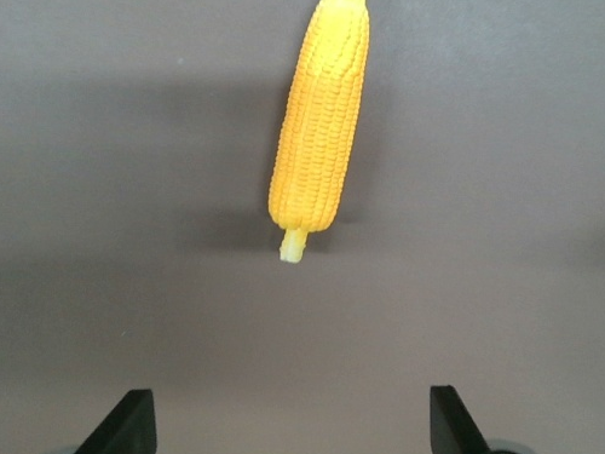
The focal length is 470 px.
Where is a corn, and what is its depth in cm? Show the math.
Position in the image: (326, 92)
Edges: (288, 101), (357, 115)
Apparent span = √((357 − 288)² + (115 − 101)²) = 70 px
True span ≈ 4.6 cm
Distance = focal length × true span / apparent span = 470 × 4.6 / 70 = 30.9 cm
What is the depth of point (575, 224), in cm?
35.5
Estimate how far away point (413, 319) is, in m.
0.389
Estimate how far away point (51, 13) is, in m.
0.324
